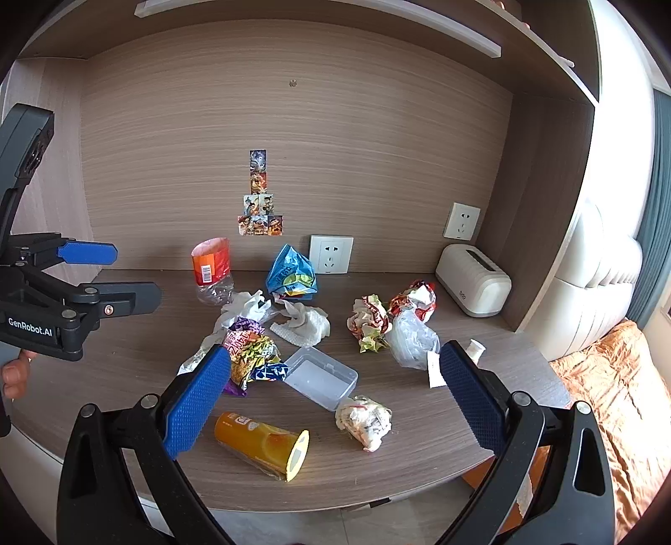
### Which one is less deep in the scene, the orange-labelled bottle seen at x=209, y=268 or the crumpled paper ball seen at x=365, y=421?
the crumpled paper ball

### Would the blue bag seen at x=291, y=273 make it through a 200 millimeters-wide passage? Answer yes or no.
yes

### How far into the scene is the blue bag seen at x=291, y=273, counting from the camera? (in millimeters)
approx. 434 millimeters

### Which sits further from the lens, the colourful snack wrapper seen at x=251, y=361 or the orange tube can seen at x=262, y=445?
the colourful snack wrapper

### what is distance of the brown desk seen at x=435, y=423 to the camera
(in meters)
approx. 0.274 meters

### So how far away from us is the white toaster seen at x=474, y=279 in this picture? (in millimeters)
approx. 455 millimeters

